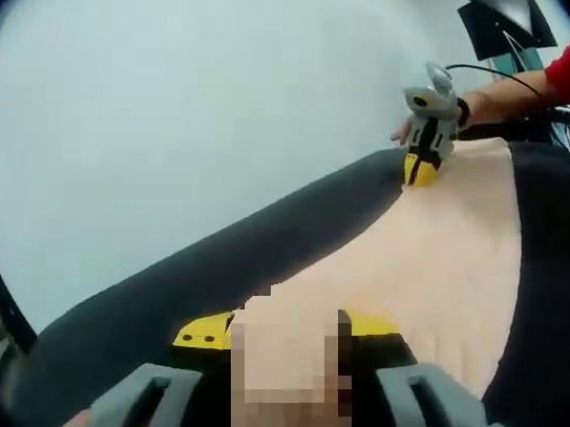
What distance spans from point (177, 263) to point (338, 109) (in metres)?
0.619

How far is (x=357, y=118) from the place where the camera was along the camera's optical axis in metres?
0.687

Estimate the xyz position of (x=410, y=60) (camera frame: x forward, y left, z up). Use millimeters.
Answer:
(937, -747, 923)

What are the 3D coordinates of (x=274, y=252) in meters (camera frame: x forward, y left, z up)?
(0.266, 0.013, -0.047)

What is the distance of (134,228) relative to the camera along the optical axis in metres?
0.368

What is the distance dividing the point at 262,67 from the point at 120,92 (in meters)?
0.355

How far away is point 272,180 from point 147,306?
1.286 ft

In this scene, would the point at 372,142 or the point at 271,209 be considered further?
the point at 372,142

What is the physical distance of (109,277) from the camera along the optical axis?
13.27 inches

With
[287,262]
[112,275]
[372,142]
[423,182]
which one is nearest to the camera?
[287,262]

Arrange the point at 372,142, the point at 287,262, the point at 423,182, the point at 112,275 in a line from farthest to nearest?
the point at 372,142 > the point at 112,275 > the point at 423,182 > the point at 287,262

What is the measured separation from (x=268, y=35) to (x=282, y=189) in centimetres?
45.4

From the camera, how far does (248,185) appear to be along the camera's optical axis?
1.639ft

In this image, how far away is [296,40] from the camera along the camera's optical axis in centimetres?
53.2

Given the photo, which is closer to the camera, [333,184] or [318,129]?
[333,184]

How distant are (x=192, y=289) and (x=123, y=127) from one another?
0.349 m

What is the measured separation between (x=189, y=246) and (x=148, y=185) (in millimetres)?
149

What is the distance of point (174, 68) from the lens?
371 millimetres

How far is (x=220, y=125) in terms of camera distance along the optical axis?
0.450 m

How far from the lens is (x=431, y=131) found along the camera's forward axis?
0.277 metres

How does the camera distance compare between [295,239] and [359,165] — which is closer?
[295,239]

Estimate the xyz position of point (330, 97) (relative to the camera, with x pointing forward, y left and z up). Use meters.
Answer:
(0.616, -0.139, 0.362)

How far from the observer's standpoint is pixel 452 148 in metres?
0.265
